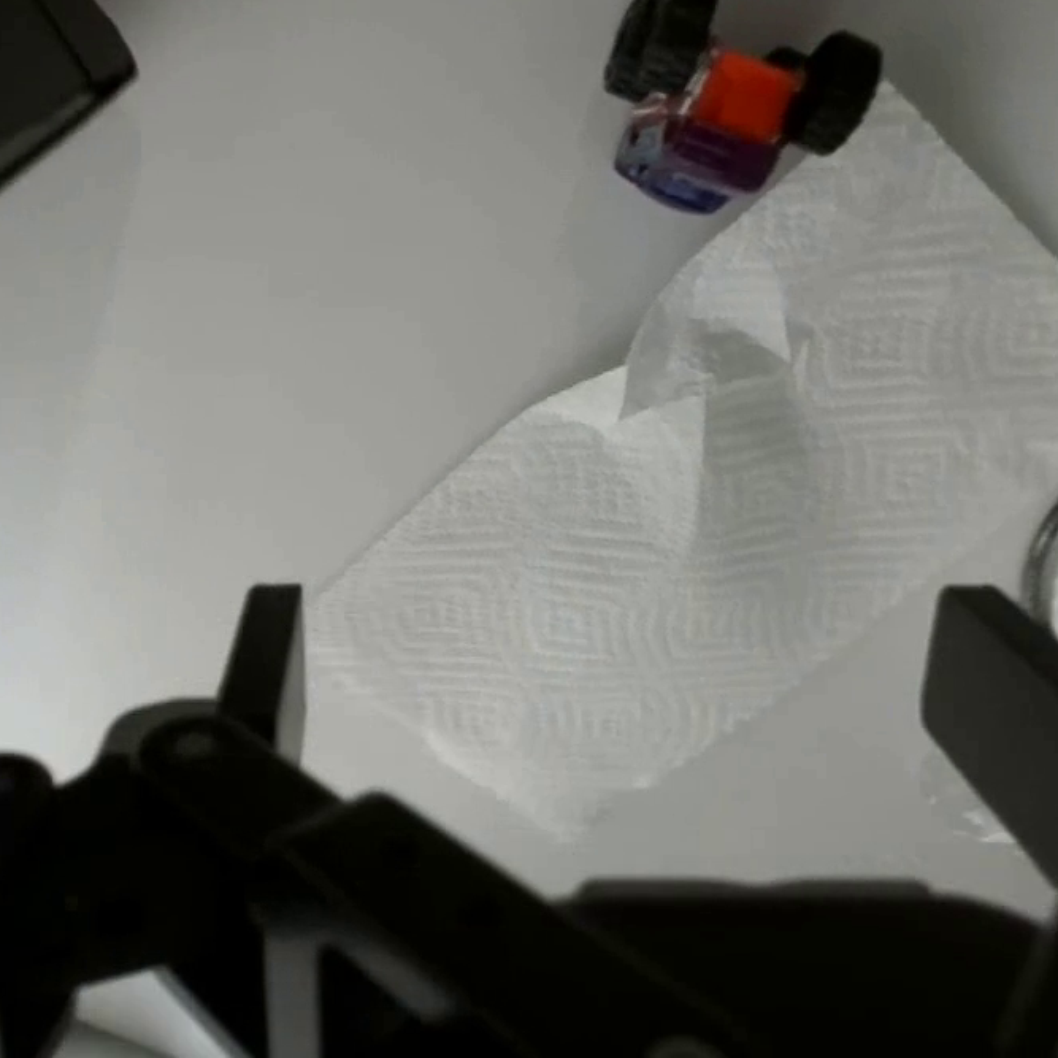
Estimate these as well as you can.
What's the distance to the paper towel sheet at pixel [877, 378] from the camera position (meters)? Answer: 0.380 meters
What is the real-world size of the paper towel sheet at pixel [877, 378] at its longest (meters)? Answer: 0.283 meters
